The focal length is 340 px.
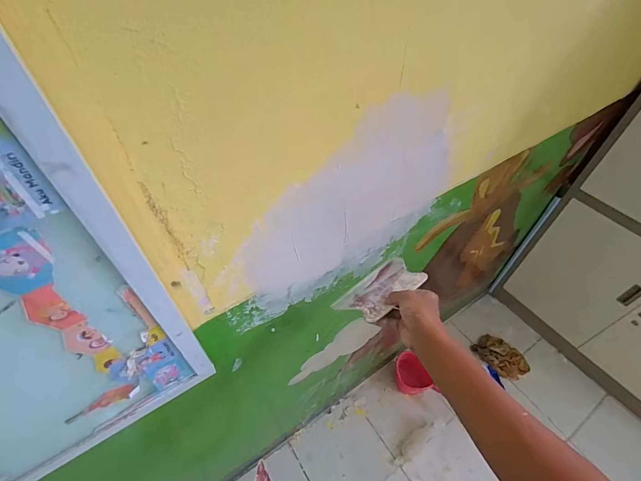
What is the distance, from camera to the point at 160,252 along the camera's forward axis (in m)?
0.366

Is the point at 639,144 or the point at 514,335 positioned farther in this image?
the point at 514,335

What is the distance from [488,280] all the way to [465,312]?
195 millimetres

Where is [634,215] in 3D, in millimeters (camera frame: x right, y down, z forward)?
(1044, -82, 1121)

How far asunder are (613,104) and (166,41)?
3.990 ft

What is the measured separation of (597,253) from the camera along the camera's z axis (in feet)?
4.429

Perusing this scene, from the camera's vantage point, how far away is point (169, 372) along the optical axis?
49.4cm

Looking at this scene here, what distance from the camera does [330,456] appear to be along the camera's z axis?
4.198 feet

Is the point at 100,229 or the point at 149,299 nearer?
the point at 100,229

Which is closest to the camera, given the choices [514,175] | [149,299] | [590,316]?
[149,299]

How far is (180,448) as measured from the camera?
1337 mm

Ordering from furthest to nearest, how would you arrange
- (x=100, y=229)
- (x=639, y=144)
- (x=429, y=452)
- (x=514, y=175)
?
1. (x=429, y=452)
2. (x=639, y=144)
3. (x=514, y=175)
4. (x=100, y=229)

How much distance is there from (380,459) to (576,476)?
43.36 inches

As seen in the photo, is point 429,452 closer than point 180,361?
No

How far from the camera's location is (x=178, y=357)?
0.483m

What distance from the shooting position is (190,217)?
0.359 m

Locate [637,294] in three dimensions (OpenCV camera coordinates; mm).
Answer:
(1127, 190, 1201)

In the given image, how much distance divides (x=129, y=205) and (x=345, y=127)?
24.7cm

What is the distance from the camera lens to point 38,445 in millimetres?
712

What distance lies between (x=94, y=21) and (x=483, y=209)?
0.870 metres

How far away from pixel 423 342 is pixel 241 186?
322 mm

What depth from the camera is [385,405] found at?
4.525ft

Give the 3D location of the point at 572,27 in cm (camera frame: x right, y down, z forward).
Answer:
(42.1, -35.5, 56.2)
